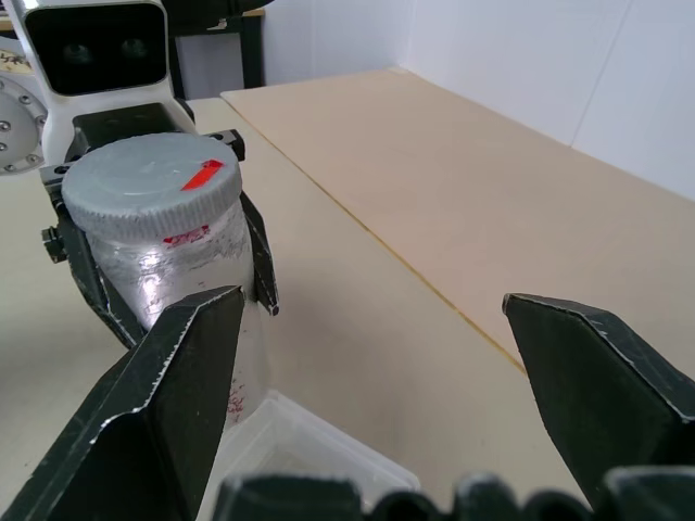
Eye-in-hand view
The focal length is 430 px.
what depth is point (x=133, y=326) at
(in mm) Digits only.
129
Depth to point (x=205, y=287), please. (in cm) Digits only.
12.2
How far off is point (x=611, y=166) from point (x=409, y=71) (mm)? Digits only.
456
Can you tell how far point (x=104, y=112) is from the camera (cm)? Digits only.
16.0
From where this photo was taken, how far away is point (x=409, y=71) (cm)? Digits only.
89.6
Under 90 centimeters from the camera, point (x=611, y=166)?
Yep.
